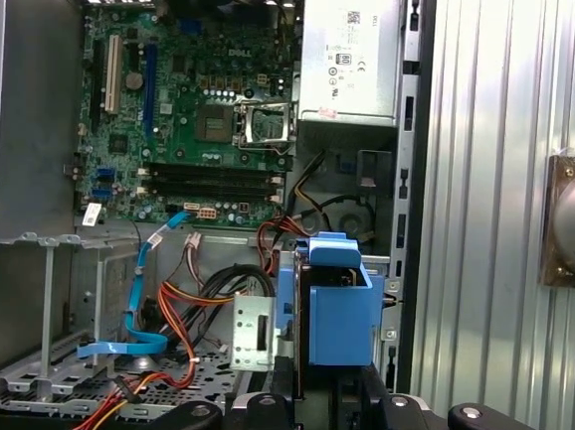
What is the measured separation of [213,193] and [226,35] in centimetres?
18.1

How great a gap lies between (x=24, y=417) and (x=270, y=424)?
11.83 inches

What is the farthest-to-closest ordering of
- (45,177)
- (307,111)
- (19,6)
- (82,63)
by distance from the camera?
(82,63)
(45,177)
(19,6)
(307,111)

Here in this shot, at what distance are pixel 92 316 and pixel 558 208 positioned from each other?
566mm

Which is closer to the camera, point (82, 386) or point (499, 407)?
point (82, 386)

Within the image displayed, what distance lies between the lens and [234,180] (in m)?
0.446

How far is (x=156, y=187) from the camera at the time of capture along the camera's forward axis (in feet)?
1.473

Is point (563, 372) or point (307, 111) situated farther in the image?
point (563, 372)

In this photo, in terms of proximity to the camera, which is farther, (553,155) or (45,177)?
(553,155)

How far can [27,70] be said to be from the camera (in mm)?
373

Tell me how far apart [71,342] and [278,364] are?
35.8cm

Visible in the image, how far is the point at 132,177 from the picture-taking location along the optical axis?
0.452 m

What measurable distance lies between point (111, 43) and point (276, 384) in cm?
44.3

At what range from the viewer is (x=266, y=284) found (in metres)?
0.364

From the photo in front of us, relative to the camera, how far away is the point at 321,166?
45.9cm

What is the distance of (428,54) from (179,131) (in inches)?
10.97

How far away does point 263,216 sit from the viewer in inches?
17.72

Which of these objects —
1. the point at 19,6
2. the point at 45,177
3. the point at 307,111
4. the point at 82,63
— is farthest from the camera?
the point at 82,63

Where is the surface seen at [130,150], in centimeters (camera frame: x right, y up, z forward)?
(-17.9, 7.4, 45.3)

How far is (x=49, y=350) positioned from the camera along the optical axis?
0.319m

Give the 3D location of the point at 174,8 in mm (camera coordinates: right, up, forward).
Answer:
(-109, 200, 384)

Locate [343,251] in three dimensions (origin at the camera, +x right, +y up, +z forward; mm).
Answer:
(19, -12, 131)

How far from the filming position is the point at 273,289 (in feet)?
1.168
